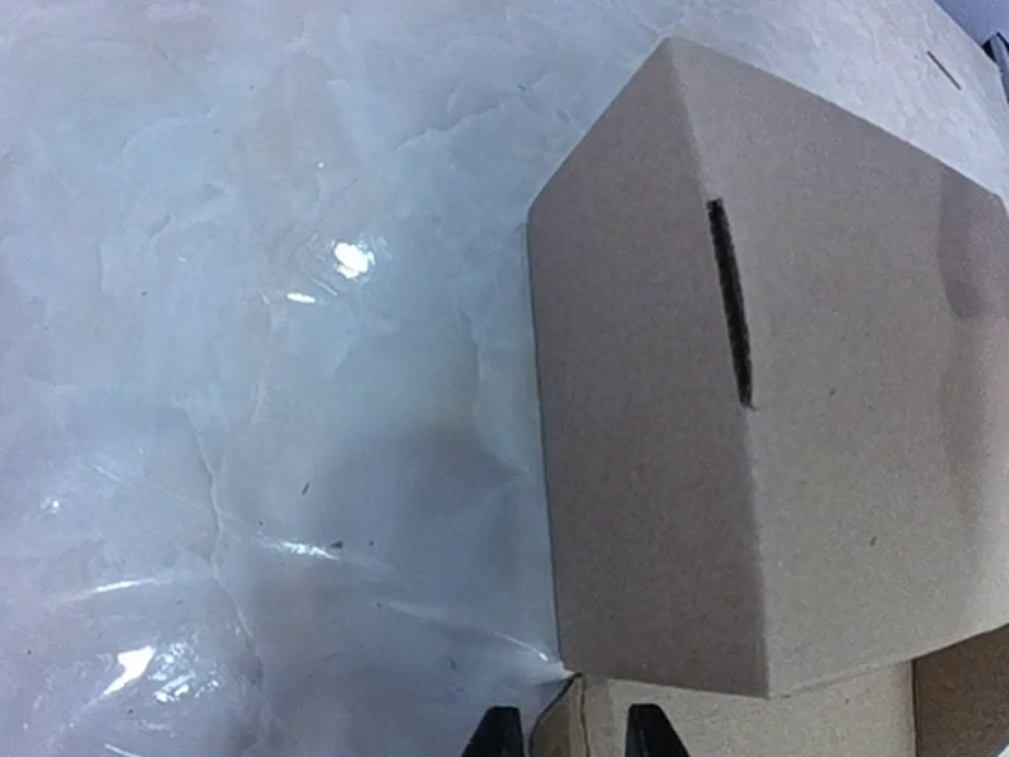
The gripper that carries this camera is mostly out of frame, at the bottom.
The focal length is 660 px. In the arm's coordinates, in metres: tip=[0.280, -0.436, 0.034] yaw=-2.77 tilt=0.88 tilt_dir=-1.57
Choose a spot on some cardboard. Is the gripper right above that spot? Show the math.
Cardboard: at (815, 477)
Spot straight below the gripper: (519, 713)
Error right in the picture ≈ 0.019 m
Error up in the picture ≈ 0.033 m
Picture right, in the arm's axes = (cos(yaw), sin(yaw)) = (cos(-2.77), sin(-2.77)) = (-0.932, -0.363)
Picture up, in the arm's axes = (-sin(yaw), cos(yaw)) = (0.363, -0.932)
Move = error right × picture right + error up × picture up = 0.019 × (-0.932, -0.363) + 0.033 × (0.363, -0.932) = (-0.006, -0.038) m
New position = tip + move = (0.280, -0.436) + (-0.006, -0.038) = (0.274, -0.474) m
Distance to move = √((-0.006)² + (-0.038)²) = 0.038 m
Lined up (within 0.02 m)? 0.038 ≥ 0.02, so no
